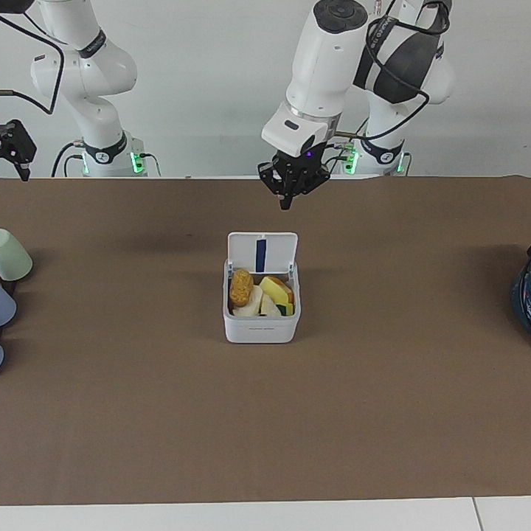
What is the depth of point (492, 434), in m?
0.857
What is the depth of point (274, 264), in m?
0.939
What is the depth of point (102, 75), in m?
1.093
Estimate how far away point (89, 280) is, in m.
1.036
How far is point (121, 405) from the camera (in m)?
0.872
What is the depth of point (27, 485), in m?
0.786
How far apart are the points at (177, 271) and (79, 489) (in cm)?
47.8
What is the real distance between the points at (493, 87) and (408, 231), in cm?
104.5
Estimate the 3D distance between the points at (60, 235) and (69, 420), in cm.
46.5
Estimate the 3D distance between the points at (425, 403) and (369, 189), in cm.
58.6
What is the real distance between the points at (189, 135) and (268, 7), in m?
0.600
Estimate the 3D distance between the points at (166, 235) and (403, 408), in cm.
66.1
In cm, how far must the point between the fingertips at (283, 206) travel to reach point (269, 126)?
22.2
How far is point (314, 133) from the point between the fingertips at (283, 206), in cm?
22.2
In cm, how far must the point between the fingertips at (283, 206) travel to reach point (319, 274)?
26.9
